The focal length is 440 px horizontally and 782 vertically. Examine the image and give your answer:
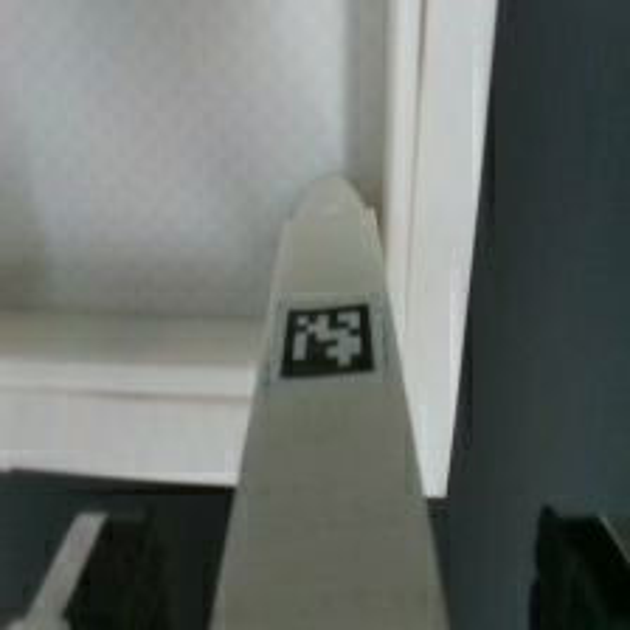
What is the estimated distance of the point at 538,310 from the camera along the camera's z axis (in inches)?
7.30

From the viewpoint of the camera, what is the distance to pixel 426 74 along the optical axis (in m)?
0.141

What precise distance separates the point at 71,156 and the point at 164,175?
0.118 ft

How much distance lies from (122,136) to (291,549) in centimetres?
14.4

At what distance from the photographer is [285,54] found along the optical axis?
0.165 meters

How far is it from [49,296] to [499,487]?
20.3 centimetres

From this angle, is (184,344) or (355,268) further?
(184,344)

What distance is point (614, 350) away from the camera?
0.618ft

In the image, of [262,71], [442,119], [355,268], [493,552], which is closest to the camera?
[355,268]

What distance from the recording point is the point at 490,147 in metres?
0.171

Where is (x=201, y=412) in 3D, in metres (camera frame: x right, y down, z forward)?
(-0.046, 0.022, 0.171)

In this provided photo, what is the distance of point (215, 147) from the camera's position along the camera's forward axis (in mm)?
173

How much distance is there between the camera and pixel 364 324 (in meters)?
0.102

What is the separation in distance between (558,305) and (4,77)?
22.5 centimetres

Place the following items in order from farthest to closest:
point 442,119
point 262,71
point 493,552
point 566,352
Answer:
1. point 493,552
2. point 566,352
3. point 262,71
4. point 442,119

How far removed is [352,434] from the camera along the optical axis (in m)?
0.078

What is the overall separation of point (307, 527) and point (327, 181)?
115 millimetres

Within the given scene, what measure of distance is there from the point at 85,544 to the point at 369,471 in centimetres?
4.8

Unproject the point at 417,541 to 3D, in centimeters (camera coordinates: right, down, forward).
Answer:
(1.4, 1.8, 6.3)

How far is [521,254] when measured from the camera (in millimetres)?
180

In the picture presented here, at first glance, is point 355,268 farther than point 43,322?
No

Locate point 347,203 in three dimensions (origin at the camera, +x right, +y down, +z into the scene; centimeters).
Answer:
(1.0, -2.2, 16.2)

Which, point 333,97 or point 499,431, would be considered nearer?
point 333,97
